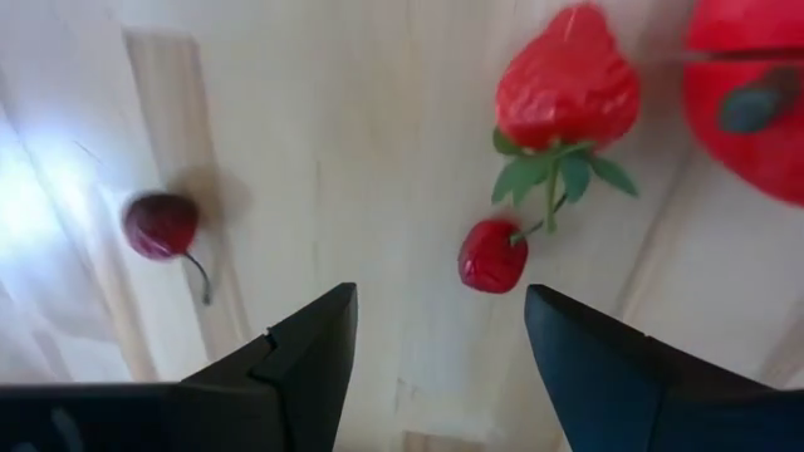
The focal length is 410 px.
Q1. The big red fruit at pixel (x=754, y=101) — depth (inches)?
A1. about 2.7 inches

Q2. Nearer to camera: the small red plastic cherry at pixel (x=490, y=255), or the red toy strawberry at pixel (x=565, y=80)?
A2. the red toy strawberry

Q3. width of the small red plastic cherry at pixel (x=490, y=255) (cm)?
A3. about 2.0 centimetres

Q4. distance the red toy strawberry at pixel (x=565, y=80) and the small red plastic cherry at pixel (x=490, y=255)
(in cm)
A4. about 5.6 centimetres

